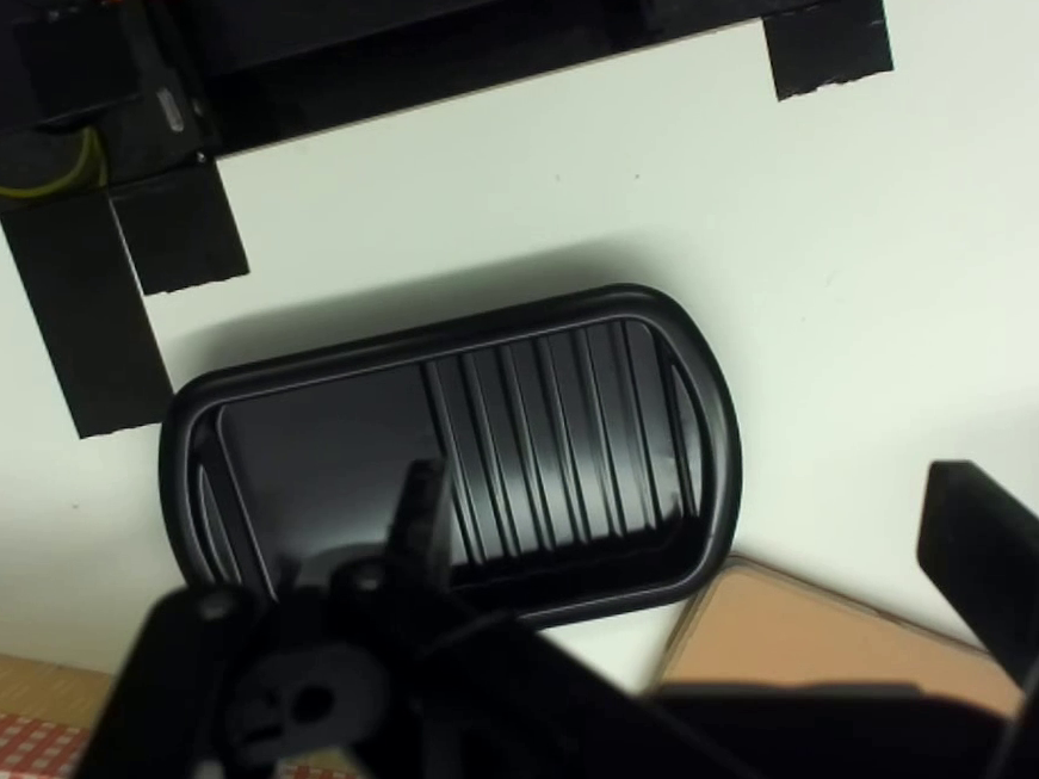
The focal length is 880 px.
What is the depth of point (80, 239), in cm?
38.5
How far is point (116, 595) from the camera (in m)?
0.43
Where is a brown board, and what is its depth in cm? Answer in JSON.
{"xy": [814, 634], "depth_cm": 42.6}
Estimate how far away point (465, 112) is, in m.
0.37
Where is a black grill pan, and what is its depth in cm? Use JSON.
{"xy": [451, 434], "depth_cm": 40.7}
